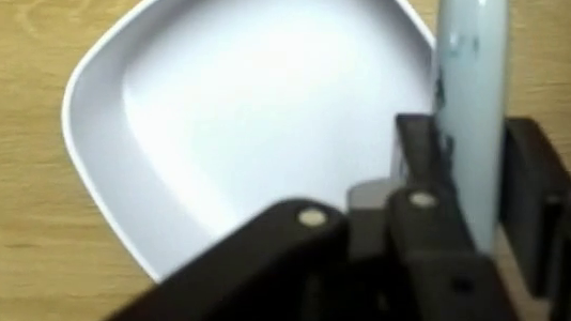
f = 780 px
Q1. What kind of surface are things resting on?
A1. A light wood-grain surface.

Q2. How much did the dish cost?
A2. The photo can't tell us what the dish cost.

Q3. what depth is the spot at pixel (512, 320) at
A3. Roughly 9.3 centimetres.

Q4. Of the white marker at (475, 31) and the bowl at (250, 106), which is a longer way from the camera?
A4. The bowl.

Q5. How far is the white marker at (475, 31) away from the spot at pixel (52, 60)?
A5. Roughly 32.7 centimetres.

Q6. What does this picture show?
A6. A black robotic gripper holds a pale, upright cylindrical object next to a white, rounded-square dish on a wood-grain surface.

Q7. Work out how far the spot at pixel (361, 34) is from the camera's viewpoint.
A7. Roughly 40.4 centimetres.

